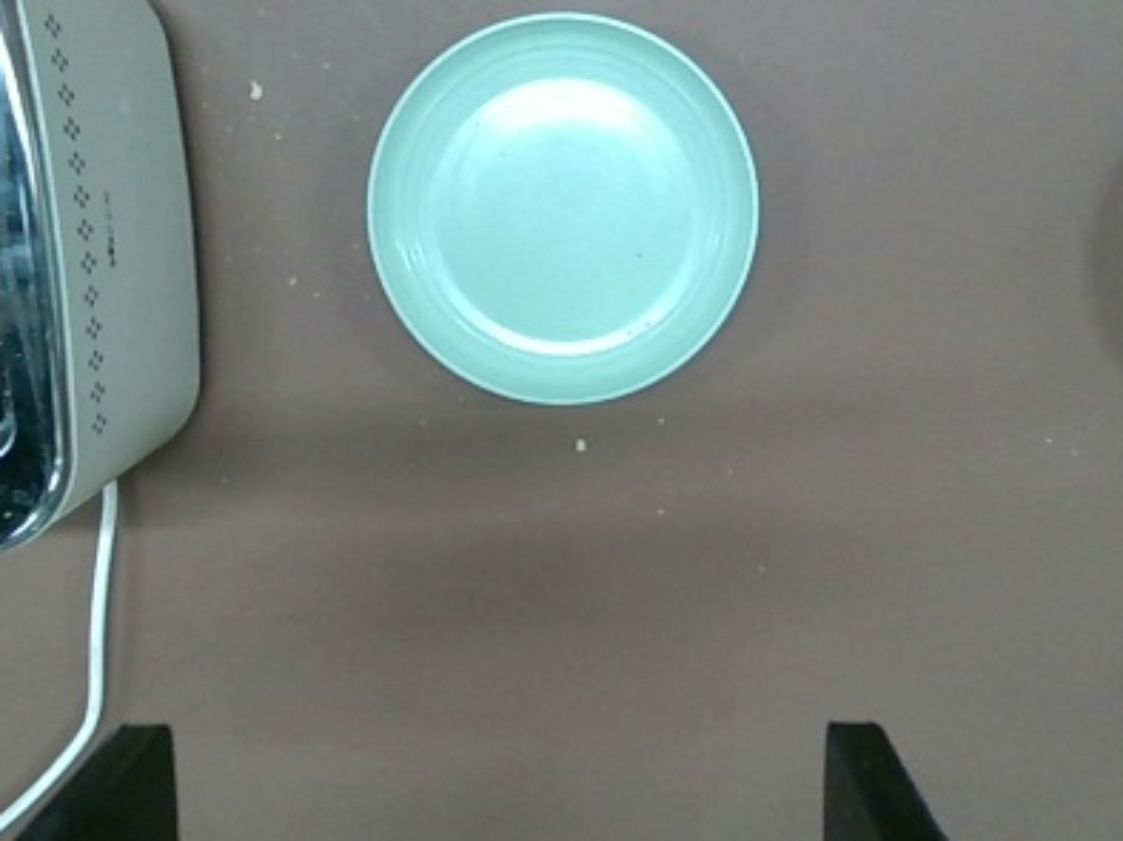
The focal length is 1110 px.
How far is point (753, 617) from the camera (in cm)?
62.6
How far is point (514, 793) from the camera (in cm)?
64.0
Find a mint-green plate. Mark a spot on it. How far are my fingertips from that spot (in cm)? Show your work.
Where the fingertips would meet: at (504, 749), depth ≈ 16.4 cm
Mint-green plate: at (560, 183), depth ≈ 57.9 cm
Forward = object depth − fingertip depth = 57.9 − 16.4 = 41.5 cm
Right of the fingertips ≈ 0.3 cm
Down from the fingertips ≈ -14.0 cm
Total distance = √(forward² + right² + down²) = √(41.5² + 0.3² + (-14.0)²) = 43.8 cm
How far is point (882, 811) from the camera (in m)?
0.124
